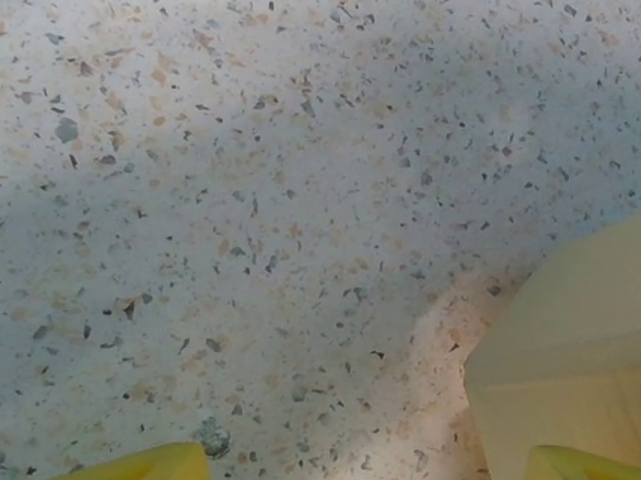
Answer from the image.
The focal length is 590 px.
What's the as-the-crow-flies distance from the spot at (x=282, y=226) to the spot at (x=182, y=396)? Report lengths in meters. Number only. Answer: 0.044
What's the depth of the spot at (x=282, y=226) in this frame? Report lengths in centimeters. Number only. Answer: 13.8
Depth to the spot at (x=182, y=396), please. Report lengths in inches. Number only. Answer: 4.9
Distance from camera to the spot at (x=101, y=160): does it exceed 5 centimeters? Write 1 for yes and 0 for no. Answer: 1
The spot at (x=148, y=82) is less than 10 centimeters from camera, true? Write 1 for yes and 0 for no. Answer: 0
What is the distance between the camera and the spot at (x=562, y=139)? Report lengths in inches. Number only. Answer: 6.8
